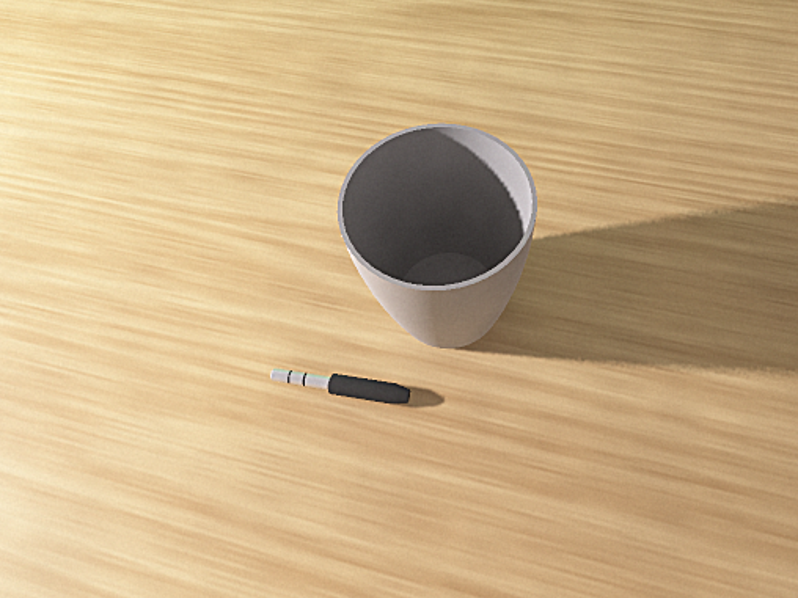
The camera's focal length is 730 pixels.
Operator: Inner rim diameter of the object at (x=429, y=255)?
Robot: approximately 0.077 m
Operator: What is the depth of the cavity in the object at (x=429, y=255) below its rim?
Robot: approximately 0.087 m
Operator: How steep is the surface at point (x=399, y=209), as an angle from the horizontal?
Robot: approximately 81 degrees
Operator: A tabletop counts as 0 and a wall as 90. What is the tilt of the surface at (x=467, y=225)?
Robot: approximately 78 degrees
